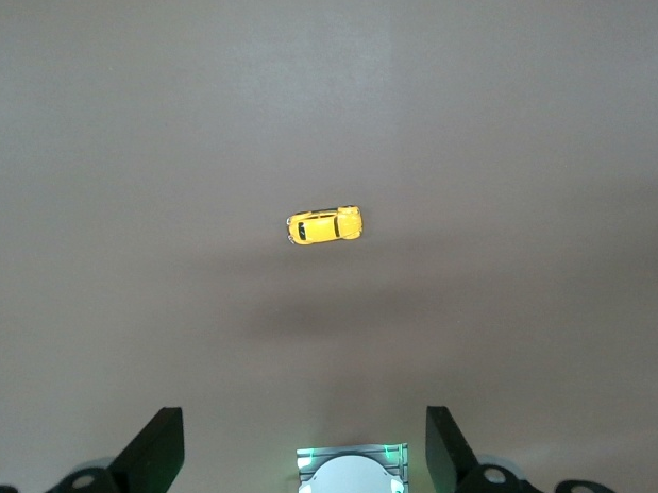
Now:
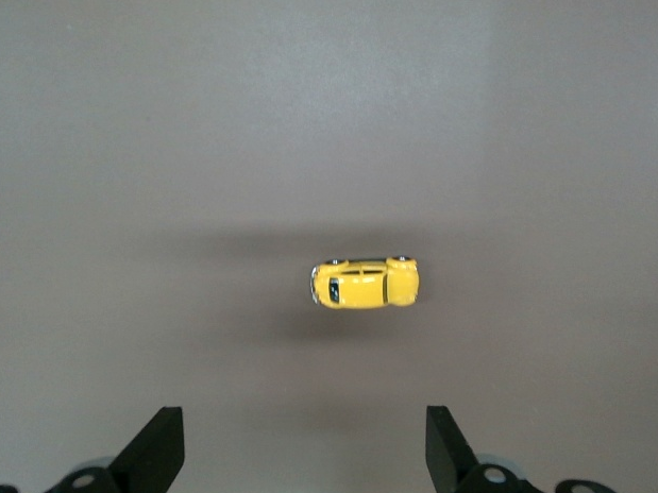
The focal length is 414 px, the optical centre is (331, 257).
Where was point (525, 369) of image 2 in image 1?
[447, 281]
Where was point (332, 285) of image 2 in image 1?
[300, 228]
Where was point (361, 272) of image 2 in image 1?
[319, 217]
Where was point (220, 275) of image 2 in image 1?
[224, 229]
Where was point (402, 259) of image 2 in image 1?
[348, 207]
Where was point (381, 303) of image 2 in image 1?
[334, 237]
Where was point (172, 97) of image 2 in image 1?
[181, 108]
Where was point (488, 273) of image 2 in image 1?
[411, 213]
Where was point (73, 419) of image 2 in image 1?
[129, 342]
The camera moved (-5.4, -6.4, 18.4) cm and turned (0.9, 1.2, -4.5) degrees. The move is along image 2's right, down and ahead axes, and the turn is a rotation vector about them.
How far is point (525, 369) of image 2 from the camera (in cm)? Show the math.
Match in image 1: (447, 281)
Lens distortion: small
Without the rotation = (447, 281) rotated by (-0.9, -1.2, 4.5) degrees = (435, 296)
Shift in x = 435 - 525 = -90 px
Pixels from centre = 435 - 331 = 104 px
Depth = (focal length * move right - pixels from centre * move ahead) / shift = (414 * (-5.4) - 104 * 18.4) / (-90) = (-2235.6 - 1913.6) / (-90) = -4149.2 / (-90) = 46.1 cm
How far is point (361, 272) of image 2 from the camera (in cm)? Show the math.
Match in image 1: (319, 217)
Lens distortion: small
Without the rotation = (319, 217) rotated by (-0.9, -1.2, 4.5) degrees = (313, 222)
Shift in y = 222 - 272 = -50 px
Pixels from centre = 222 - 257 = -35 px
Depth = (focal length * move down - pixels from centre * move ahead) / shift = (414 * (-6.4) - (-35) * 18.4) / (-50) = (-2649.6 - (-644)) / (-50) = -2005.6 / (-50) = 40.1 cm
